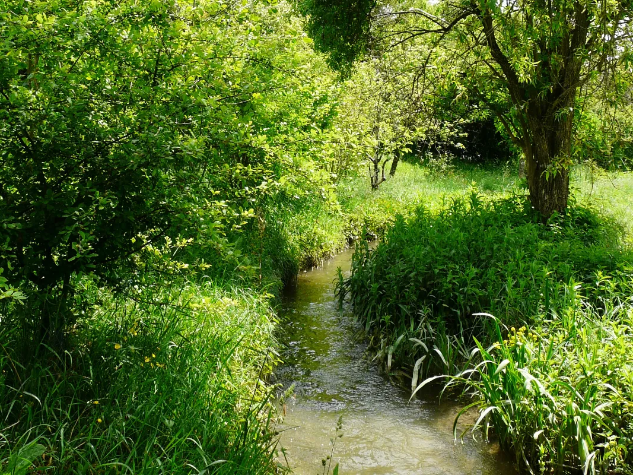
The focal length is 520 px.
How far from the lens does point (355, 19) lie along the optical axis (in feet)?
27.2

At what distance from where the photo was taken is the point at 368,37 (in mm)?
8708

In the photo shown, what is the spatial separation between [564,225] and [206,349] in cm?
623

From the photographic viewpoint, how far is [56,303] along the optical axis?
3459 mm

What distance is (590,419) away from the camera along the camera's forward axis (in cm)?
348

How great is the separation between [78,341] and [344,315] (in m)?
4.35

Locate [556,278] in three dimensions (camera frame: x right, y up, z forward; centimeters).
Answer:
(270, -46, 582)

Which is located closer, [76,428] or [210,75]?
[76,428]

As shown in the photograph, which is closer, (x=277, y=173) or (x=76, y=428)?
(x=76, y=428)

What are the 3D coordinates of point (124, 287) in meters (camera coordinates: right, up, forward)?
(-1.30, -0.34, 3.59)

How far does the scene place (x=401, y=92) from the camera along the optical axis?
38.9ft

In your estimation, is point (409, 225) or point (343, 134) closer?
point (409, 225)

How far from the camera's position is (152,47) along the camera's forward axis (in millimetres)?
3414

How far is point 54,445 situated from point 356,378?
3.33m

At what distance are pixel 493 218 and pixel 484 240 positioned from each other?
1759mm

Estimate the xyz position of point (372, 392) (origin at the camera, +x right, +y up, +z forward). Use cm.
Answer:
(57, -157, 528)

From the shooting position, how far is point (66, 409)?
3.10m

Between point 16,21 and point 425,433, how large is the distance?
13.7 ft

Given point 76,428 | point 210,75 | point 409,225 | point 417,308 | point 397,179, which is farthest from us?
point 397,179

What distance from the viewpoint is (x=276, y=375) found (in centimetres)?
560

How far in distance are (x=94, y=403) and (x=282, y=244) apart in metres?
5.60

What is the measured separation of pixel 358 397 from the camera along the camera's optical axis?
5.17 meters

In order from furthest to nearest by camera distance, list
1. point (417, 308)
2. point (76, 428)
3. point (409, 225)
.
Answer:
1. point (409, 225)
2. point (417, 308)
3. point (76, 428)
